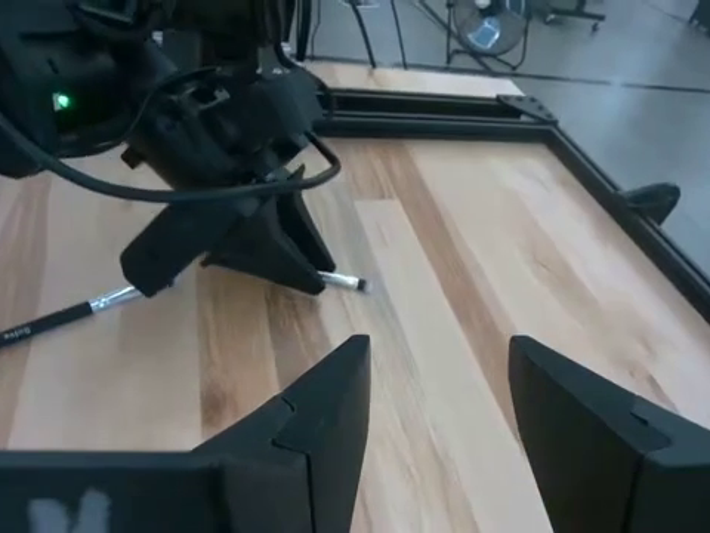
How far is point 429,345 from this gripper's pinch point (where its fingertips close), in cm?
21.9

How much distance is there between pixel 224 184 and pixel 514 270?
242mm

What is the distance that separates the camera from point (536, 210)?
458 millimetres

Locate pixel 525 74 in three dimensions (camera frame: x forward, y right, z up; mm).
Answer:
(3079, 1135, 1269)

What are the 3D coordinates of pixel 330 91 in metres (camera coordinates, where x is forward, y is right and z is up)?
(0.521, -0.025, 0.189)

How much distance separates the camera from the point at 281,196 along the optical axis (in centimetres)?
34.0

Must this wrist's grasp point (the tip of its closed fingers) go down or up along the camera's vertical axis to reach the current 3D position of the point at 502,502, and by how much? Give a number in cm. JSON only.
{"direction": "down", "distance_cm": 10.9}

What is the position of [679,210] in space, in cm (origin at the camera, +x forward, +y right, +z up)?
(222.6, 160.5, 27.4)

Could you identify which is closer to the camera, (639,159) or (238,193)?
(238,193)

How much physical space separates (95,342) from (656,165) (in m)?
2.942

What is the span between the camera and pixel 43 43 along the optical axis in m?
0.211

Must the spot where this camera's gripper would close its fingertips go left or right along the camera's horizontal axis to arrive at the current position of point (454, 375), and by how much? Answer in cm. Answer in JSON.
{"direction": "right", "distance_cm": 4.6}

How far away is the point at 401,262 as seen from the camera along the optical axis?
0.375 meters

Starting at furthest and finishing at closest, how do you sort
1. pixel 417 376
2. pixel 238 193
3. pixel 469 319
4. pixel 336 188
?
pixel 336 188
pixel 469 319
pixel 417 376
pixel 238 193

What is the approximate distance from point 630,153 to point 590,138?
236mm

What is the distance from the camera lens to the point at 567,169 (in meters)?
0.527

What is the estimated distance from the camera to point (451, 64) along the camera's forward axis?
300.6 cm

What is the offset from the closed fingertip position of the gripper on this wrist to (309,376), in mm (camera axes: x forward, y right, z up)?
(-26, -27, 0)

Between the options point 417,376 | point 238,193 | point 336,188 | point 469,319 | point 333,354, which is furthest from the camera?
point 336,188

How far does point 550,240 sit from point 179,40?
368 mm

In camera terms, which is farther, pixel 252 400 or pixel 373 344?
pixel 373 344

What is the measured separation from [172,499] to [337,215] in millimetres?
373

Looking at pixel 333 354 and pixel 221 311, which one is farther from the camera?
pixel 221 311

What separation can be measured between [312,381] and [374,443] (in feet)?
0.668

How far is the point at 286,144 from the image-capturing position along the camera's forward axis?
279 millimetres

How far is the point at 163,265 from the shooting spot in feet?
0.835

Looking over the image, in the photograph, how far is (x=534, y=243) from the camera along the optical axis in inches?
16.56
